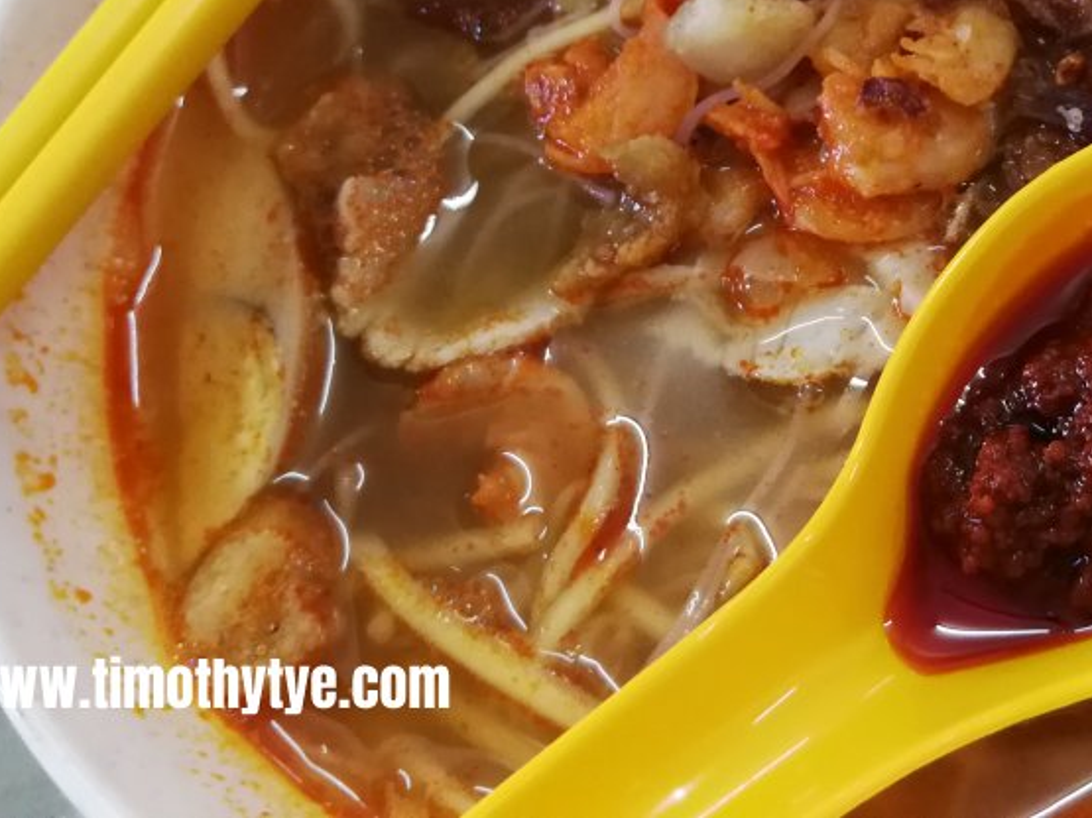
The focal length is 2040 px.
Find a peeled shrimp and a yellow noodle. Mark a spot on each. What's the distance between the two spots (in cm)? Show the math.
Peeled shrimp: at (900, 136), depth ≈ 20.8 cm
Yellow noodle: at (467, 640), depth ≈ 21.1 cm
Gap across the image ≈ 6.9 cm
Depth gap = 21.1 - 20.8 = 0.3 cm
Total distance = sqrt(gap across the image^2 + depth gap^2) = sqrt(6.9^2 + 0.3^2) = 6.9 cm
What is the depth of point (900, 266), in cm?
21.3
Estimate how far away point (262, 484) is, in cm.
21.6
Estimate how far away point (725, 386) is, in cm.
21.8
